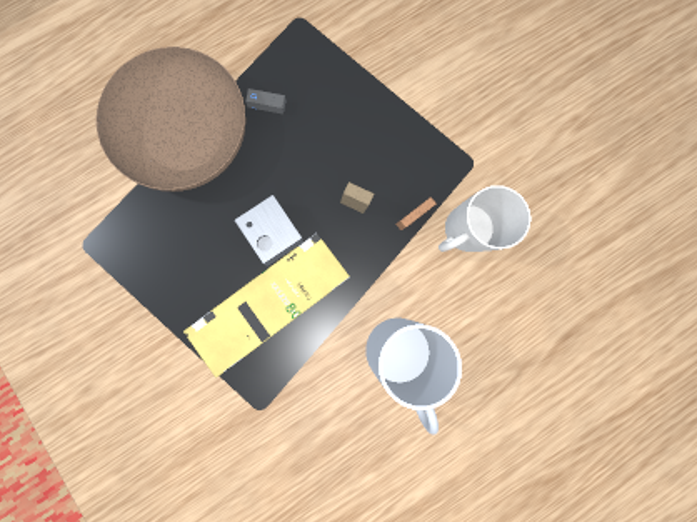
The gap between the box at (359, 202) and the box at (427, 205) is 0.05 metres.
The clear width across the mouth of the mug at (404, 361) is 0.08 metres.
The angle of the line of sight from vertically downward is 6°.
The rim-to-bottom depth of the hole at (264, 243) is 0.01 metres.
